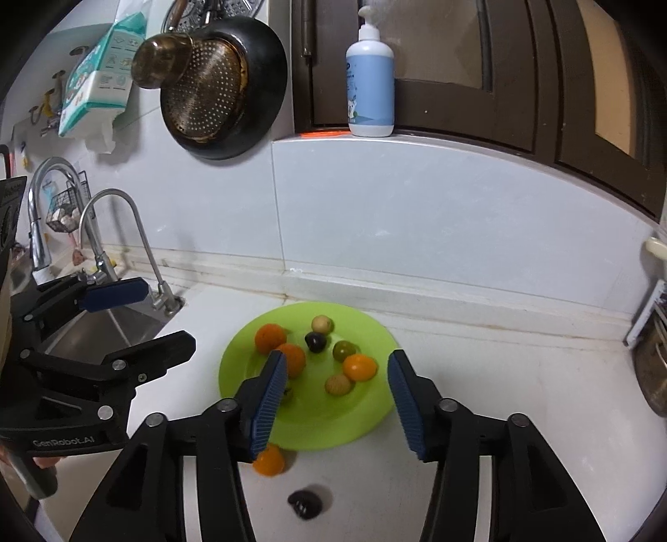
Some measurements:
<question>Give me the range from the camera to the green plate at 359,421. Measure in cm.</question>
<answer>23 cm</answer>
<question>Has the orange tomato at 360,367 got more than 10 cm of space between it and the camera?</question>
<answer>yes</answer>
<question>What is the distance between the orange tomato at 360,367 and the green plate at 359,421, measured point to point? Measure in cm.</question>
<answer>6 cm</answer>
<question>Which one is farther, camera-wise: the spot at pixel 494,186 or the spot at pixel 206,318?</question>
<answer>the spot at pixel 206,318</answer>
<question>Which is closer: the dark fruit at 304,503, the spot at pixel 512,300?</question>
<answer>the dark fruit at 304,503</answer>
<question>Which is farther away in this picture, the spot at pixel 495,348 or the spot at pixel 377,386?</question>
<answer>the spot at pixel 495,348</answer>
